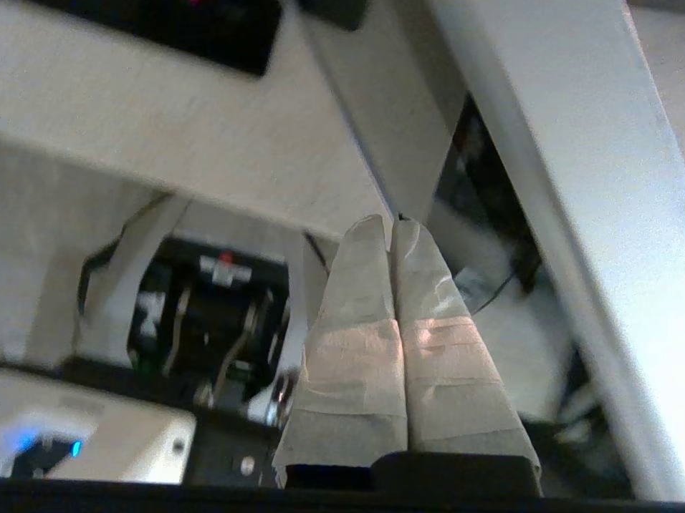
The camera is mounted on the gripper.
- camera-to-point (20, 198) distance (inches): 43
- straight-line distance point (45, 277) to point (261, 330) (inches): 23
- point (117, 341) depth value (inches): 38
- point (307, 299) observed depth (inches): 38
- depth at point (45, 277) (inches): 44
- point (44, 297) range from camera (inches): 45
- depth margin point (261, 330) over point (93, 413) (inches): 23
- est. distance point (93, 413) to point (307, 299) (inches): 23
